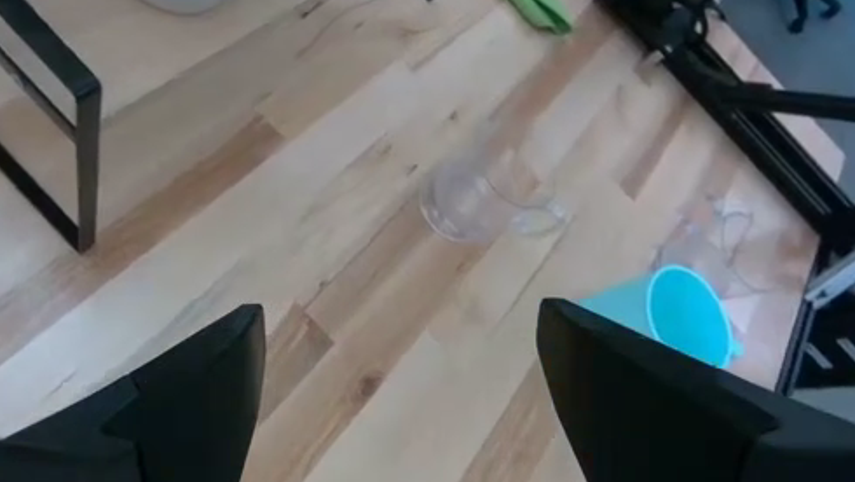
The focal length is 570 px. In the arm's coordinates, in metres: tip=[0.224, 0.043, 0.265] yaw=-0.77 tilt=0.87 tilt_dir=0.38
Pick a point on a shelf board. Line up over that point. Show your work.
Shelf board: at (138, 44)
Spot straight below the gripper: (168, 431)
Error right in the picture ~ -0.056 m
Error up in the picture ~ 0.148 m
Picture right, in the arm's axes = (cos(yaw), sin(yaw)) = (cos(-0.77), sin(-0.77)) = (0.718, -0.696)
Picture up, in the arm's axes = (-sin(yaw), cos(yaw)) = (0.696, 0.718)
Move = error right * picture right + error up * picture up = -0.056 * (0.718, -0.696) + 0.148 * (0.696, 0.718) = (0.063, 0.145) m
Goal = tip + move = (0.224, 0.043) + (0.063, 0.145) = (0.287, 0.188) m
Distance to move = sqrt(0.063**2 + 0.145**2) = 0.158 m
Lined up already (within 0.02 m)? 0.158 >= 0.02, so no
